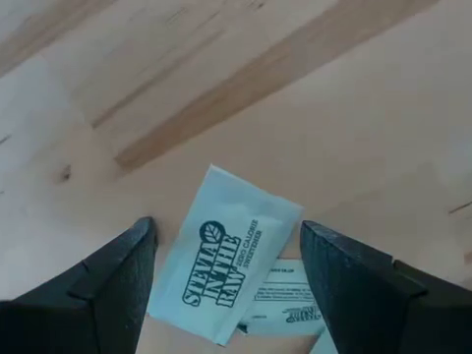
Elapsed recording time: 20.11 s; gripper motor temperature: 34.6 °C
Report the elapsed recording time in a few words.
20.11 s
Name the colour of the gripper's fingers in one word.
Black
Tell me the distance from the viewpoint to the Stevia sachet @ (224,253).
About 11.2 cm
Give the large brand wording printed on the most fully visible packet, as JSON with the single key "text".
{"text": "STEVIA IN THE RAW"}
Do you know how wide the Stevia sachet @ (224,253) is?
About 3.5 cm
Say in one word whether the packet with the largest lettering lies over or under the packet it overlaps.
Over
